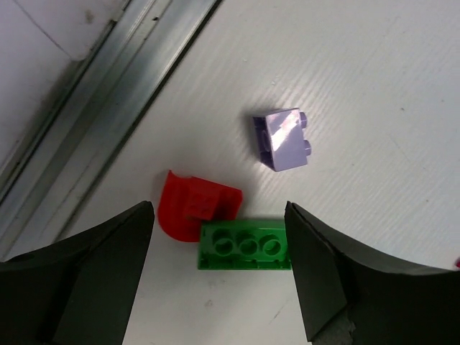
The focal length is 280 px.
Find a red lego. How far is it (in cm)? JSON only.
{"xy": [190, 200], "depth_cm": 16.6}
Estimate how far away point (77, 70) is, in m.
0.157
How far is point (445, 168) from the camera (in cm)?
20.1
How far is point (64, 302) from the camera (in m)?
0.070
